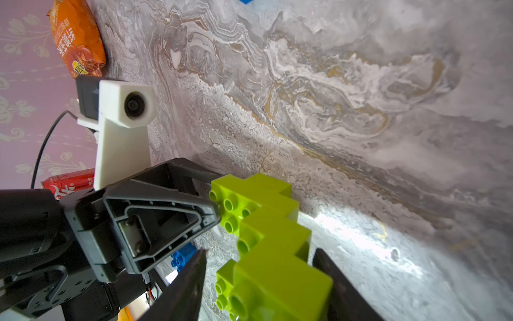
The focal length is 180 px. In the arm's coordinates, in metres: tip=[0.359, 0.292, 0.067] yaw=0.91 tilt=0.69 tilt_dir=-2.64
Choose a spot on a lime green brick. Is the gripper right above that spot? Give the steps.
Lime green brick: at (262, 225)
Spot straight below the gripper: (301, 216)
Error right in the picture ~ 0.000 m
Error up in the picture ~ 0.016 m (measured parallel to the ground, though from here the point appears below the landing spot)
Picture right, in the arm's axes = (cos(yaw), sin(yaw)) = (cos(0.91), sin(0.91)) = (0.614, 0.790)
Picture up, in the arm's axes = (-sin(yaw), cos(yaw)) = (-0.790, 0.614)
Move = error right * picture right + error up * picture up = 0.000 * (0.614, 0.790) + 0.016 * (-0.790, 0.614) = (-0.013, 0.010) m
Target = tip + move = (0.359, 0.292) + (-0.013, 0.010) = (0.346, 0.302) m
Distance to move = sqrt((-0.013)**2 + 0.010**2) = 0.016 m
Lined up (within 0.02 m)? 0.016 < 0.02, so yes
